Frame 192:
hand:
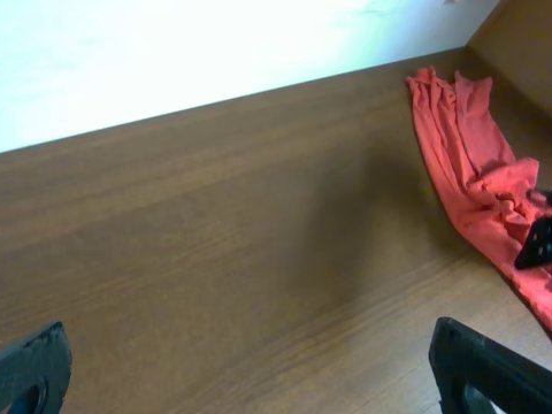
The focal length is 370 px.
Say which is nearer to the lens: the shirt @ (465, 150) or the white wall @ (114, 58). white wall
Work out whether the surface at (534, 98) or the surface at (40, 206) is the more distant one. surface at (534, 98)
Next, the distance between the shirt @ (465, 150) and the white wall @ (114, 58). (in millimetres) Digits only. 616
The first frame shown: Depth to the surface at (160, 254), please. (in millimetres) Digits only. 454
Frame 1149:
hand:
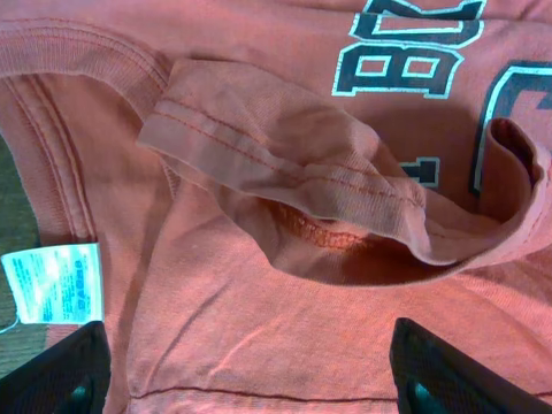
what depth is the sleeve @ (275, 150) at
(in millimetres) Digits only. 121
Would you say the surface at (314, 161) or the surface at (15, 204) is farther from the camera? surface at (15, 204)
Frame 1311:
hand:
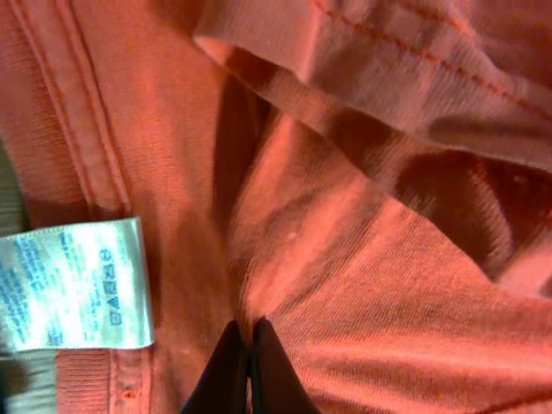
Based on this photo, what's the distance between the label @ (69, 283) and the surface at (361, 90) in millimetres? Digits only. 77
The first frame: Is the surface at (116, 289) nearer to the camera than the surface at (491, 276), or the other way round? surface at (116, 289)
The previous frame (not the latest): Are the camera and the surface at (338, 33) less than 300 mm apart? Yes
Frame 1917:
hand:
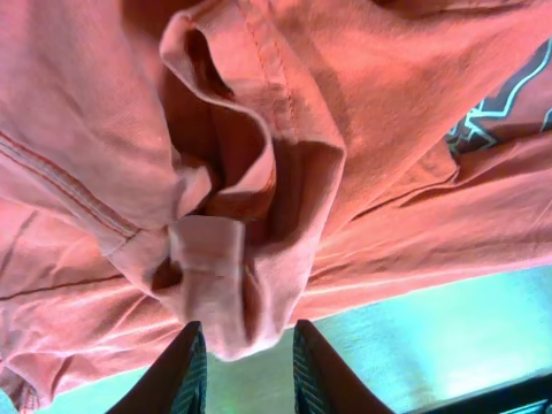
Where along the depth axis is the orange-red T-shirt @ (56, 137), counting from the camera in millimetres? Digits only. 113
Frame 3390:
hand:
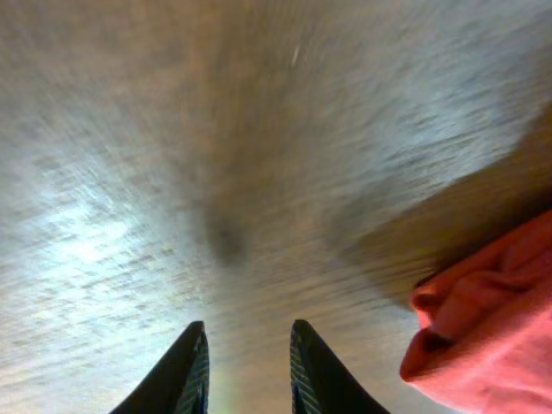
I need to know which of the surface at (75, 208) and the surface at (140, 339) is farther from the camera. surface at (140, 339)
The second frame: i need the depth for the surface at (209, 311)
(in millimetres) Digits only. 151
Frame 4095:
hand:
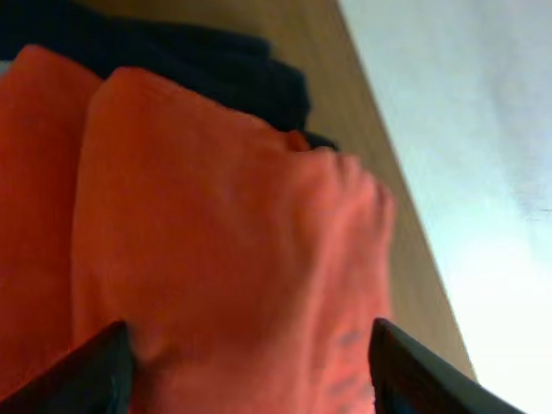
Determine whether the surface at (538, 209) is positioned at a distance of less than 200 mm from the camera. No
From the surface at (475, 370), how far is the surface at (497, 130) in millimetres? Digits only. 389
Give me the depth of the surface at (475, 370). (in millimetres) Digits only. 591
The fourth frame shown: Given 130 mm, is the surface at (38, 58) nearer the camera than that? Yes
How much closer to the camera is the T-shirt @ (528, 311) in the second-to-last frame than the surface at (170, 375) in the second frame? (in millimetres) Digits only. 56
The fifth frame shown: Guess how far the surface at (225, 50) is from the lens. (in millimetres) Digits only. 60
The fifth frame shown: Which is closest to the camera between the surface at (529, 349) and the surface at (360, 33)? surface at (360, 33)
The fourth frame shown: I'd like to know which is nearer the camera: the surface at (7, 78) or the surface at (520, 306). surface at (7, 78)
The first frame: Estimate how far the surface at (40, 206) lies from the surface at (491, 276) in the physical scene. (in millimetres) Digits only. 637
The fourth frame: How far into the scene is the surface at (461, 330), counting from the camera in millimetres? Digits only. 319
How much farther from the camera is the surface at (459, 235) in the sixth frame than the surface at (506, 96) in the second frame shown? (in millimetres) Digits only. 348
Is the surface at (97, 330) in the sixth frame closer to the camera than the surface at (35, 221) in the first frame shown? Yes
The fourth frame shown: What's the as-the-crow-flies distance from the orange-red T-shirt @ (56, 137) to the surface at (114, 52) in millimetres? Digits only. 34
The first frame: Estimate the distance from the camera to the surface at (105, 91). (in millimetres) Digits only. 487
